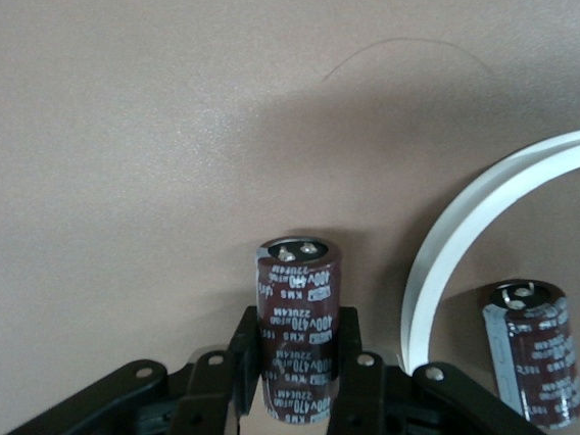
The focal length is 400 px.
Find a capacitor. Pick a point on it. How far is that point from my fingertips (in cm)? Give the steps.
Where the fingertips would meet: at (300, 343), depth ≈ 16.4 cm
Capacitor: at (298, 338), depth ≈ 13.0 cm
Forward = object depth - fingertip depth = 13.0 - 16.4 = -3.4 cm
Right of the fingertips ≈ 0.2 cm
Down from the fingertips ≈ -1.5 cm
Total distance = sqrt(forward^2 + right^2 + down^2) = sqrt((-3.4)^2 + 0.2^2 + (-1.5)^2) = 3.7 cm
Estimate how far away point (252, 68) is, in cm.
15.3
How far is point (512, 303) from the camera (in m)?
0.14
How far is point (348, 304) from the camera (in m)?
0.17
